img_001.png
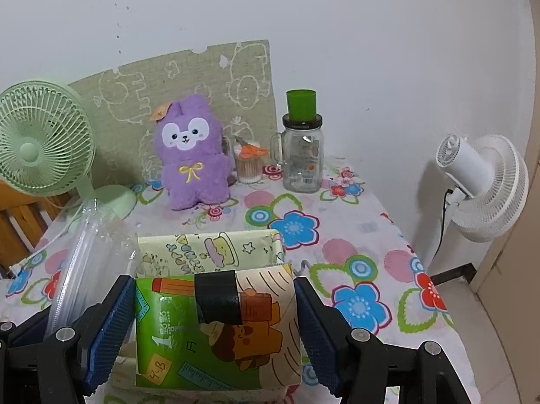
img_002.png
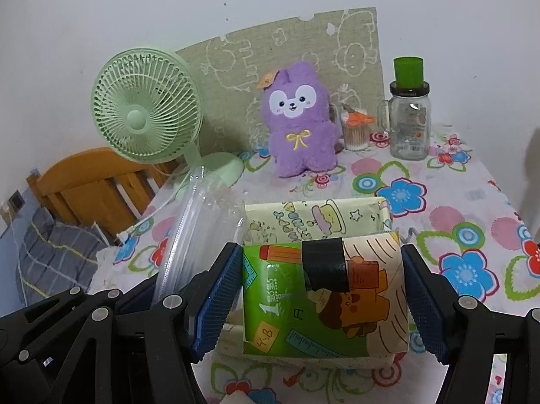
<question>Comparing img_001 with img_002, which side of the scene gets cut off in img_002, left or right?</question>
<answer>right</answer>
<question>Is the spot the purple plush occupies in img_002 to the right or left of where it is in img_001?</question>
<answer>right</answer>
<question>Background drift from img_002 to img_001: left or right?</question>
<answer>left</answer>
